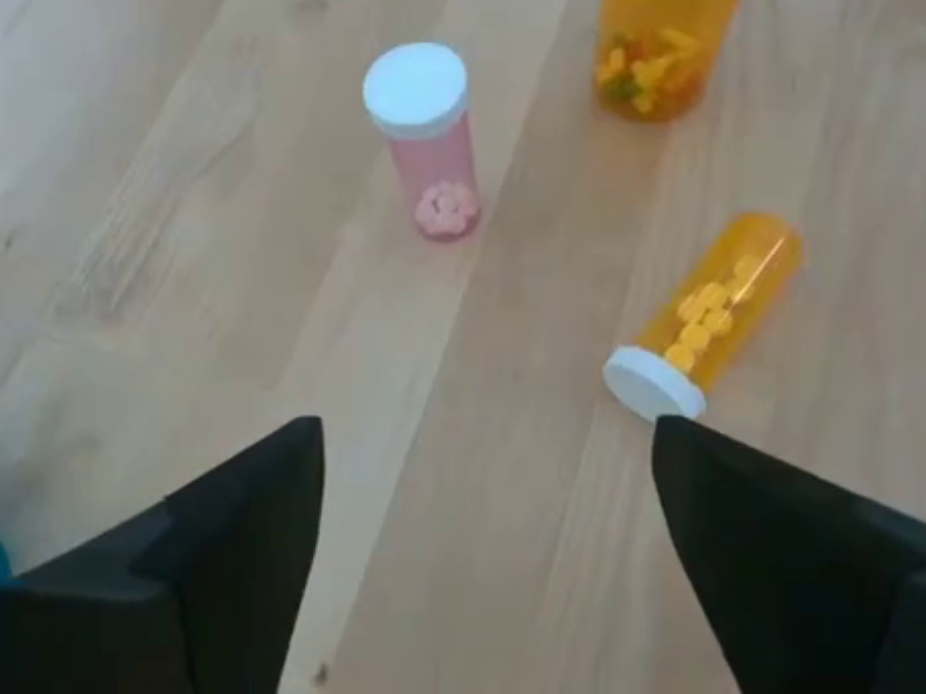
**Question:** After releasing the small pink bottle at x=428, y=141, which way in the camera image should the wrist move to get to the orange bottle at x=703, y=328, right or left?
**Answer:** right

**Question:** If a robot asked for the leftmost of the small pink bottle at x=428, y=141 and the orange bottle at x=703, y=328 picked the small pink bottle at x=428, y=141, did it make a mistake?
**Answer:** no

